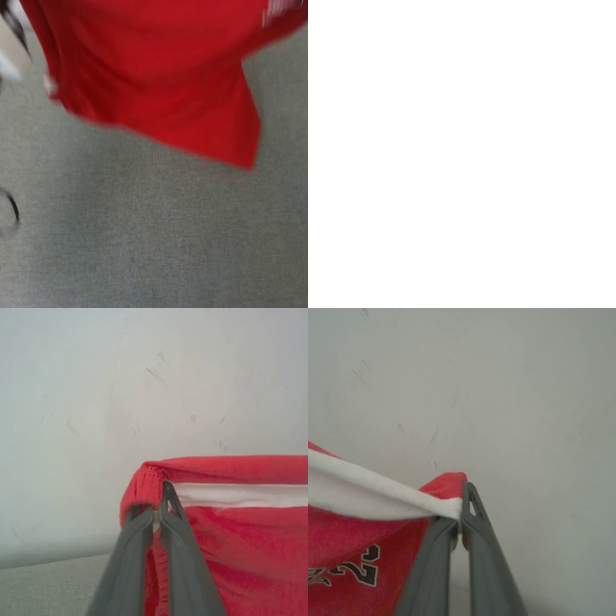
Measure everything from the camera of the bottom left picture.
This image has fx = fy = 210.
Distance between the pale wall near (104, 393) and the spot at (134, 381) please Somewhere around 49 millimeters.
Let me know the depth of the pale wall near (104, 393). Roughly 325 millimeters from the viewpoint.
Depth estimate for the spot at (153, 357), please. Depth: 311 millimeters.
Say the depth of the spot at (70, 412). 329 millimeters from the camera.
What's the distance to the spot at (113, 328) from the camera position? That's 277 millimeters.
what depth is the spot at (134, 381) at The spot at (134, 381) sits about 324 millimeters away.
